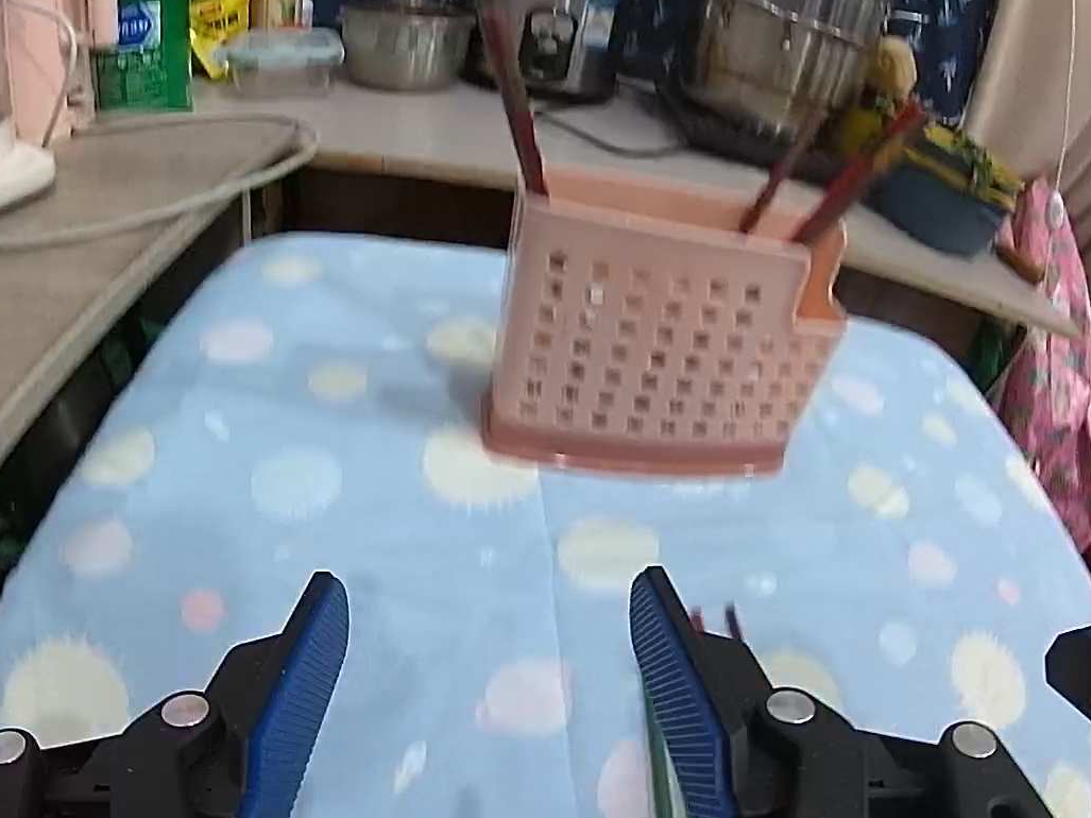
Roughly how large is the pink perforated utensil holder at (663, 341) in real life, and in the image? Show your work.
Actual size ≈ 16.0 cm
Opposite edges: (647, 472), (693, 188)
Size in the image = sqrt((693 - 647)^2 + (472 - 188)^2) = 288 px
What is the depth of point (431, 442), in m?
0.361
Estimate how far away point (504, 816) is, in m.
0.211
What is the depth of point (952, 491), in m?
0.380
